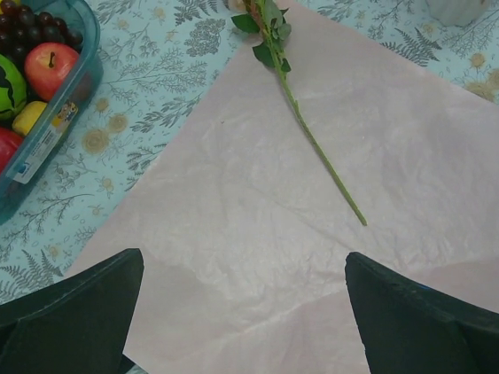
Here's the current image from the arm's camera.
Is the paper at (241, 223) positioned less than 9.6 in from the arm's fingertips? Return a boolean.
false
